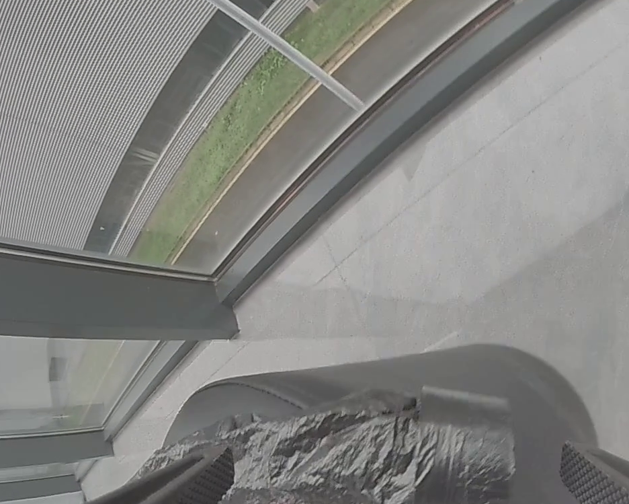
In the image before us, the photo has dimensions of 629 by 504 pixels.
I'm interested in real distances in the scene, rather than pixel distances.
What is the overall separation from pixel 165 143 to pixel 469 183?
20.06 inches

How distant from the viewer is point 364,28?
0.507m

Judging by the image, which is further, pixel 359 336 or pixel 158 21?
pixel 359 336

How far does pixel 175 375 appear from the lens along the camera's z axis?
3.447 ft

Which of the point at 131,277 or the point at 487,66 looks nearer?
the point at 487,66

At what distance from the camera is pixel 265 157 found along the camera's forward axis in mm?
659

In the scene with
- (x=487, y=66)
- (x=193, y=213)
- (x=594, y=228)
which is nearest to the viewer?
(x=594, y=228)

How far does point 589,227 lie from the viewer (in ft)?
1.327

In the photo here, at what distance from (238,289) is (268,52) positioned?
0.526 metres

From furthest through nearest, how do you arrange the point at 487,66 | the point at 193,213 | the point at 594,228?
the point at 193,213 → the point at 487,66 → the point at 594,228

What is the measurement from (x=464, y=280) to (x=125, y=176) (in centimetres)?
59.7

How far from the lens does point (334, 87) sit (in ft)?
1.907

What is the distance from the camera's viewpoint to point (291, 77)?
0.546m

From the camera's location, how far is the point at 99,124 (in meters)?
0.489

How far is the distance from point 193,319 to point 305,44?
58.7cm

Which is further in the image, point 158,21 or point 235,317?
point 235,317

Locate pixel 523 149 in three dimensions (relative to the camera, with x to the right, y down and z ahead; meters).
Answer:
(0.331, -0.173, 0.486)

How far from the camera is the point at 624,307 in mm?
354

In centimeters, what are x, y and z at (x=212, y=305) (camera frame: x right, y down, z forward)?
(-24.6, 12.4, 83.5)

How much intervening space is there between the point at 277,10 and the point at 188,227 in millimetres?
446

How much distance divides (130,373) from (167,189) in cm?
70.8

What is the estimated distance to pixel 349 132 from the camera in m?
0.662

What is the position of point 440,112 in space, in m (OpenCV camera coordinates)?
(0.223, -0.261, 0.590)
